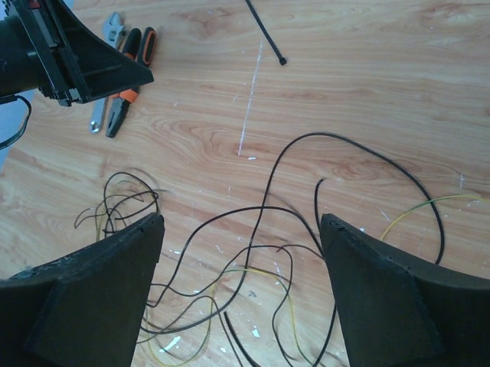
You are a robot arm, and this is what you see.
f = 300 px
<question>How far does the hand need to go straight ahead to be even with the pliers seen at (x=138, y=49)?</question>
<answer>40.4 cm</answer>
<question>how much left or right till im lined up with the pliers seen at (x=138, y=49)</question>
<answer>left: 16.7 cm</answer>
